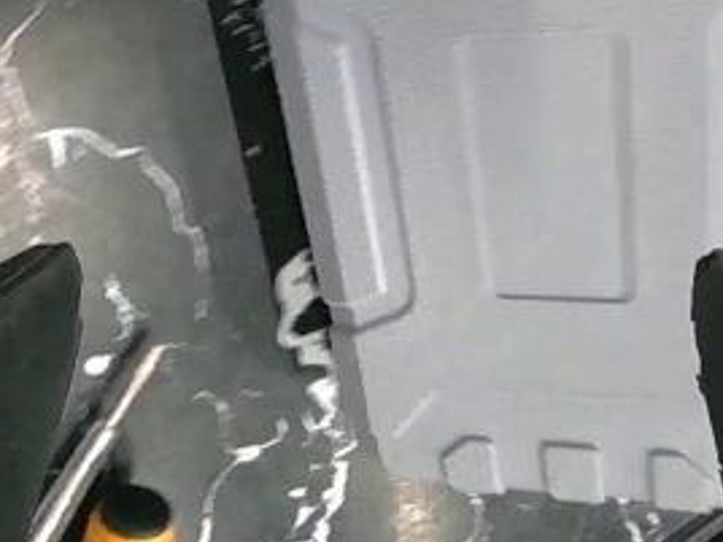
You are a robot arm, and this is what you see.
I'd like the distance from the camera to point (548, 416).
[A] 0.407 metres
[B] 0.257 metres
B
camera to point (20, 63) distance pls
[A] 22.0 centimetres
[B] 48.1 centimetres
A
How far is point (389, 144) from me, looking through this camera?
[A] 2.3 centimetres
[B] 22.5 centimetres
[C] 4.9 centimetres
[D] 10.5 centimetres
B
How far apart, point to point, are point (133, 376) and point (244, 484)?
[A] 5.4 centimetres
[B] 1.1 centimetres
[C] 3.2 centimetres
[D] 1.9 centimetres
A
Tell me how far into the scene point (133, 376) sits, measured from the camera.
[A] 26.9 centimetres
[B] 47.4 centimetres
A
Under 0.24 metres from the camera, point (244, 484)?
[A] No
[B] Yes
A
